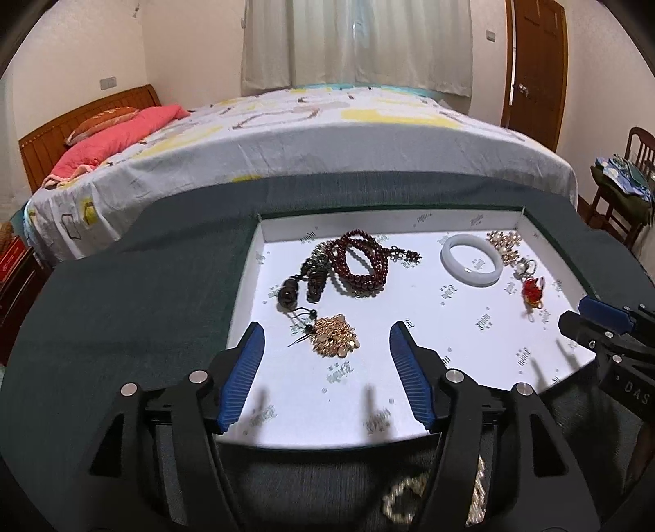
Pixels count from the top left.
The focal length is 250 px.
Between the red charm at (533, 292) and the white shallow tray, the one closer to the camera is the white shallow tray.
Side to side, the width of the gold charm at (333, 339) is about 3 cm.
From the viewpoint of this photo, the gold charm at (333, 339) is 17 cm away.
